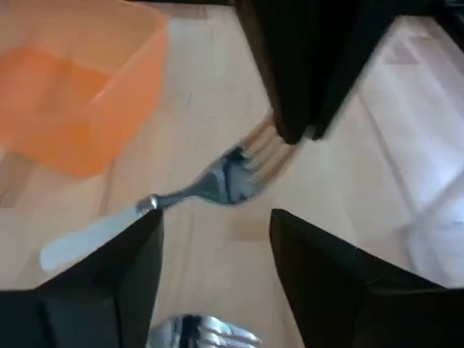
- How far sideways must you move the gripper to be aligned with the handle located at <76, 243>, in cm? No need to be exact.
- Should be 8 centimeters to the left.
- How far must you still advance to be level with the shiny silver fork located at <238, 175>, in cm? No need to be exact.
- 1 centimeter in the pointing direction.
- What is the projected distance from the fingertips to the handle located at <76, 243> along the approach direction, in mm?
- Roughly 67 millimeters ahead of the tips.
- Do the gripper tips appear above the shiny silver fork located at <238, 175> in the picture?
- No.
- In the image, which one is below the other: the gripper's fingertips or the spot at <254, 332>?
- In the image, the spot at <254, 332> is below the gripper's fingertips.
